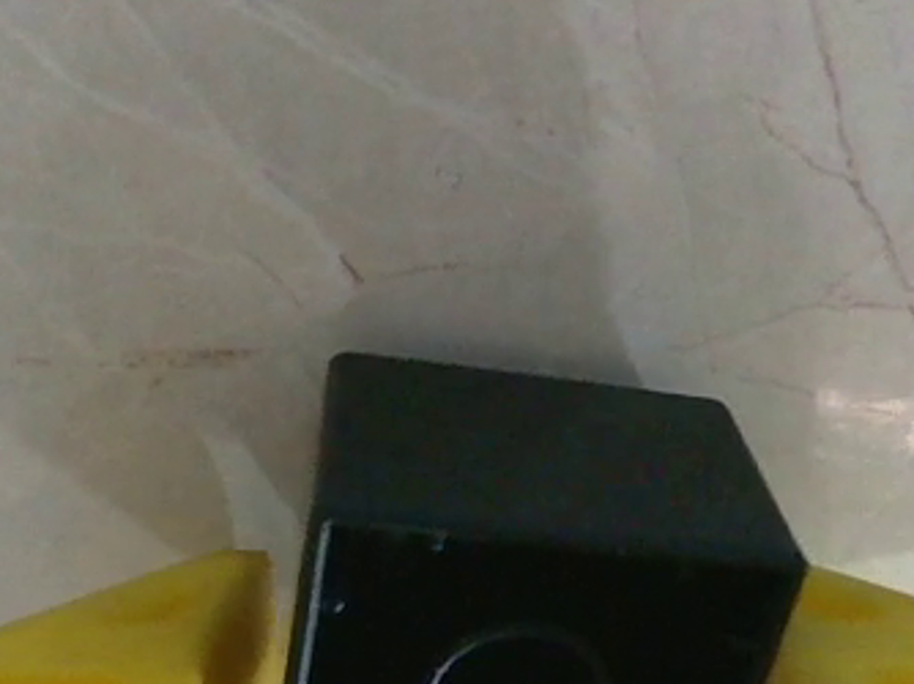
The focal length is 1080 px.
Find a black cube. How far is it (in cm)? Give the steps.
Location: (554, 570)
Endpoints: (298, 599), (766, 668)
Size in pixels = √((766 - 298)² + (668 - 599)²) = 473 px
Actual size ≈ 3.2 cm
Distance from the camera = focal length × actual size / size in pixels = 1080 × 3.2 / 473 = 7.3 cm
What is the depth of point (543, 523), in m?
0.07
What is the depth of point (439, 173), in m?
0.08
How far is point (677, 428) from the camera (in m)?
0.08
